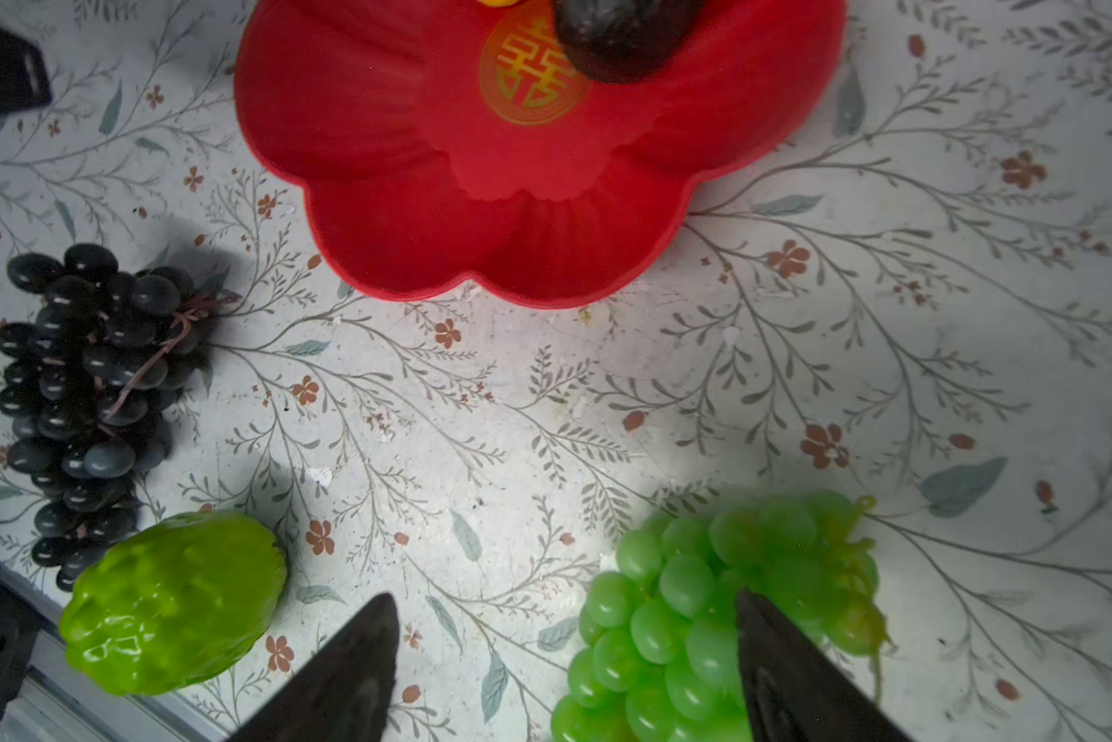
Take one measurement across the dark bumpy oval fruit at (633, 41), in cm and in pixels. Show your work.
True size ~ 5.1 cm
Opposite edges: (559, 41), (682, 41)
Size in the image = 682 - 559 = 123 px
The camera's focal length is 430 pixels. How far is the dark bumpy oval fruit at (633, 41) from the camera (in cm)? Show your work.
Depth = focal length * true size / size in the image = 430 * 5.1 / 123 = 17.8 cm
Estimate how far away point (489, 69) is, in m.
0.219
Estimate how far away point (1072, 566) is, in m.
0.160
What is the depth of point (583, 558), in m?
0.199
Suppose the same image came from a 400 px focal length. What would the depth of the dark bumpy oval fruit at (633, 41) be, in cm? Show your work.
Depth = focal length * true size / size in the image = 400 * 5.1 / 123 = 16.6 cm
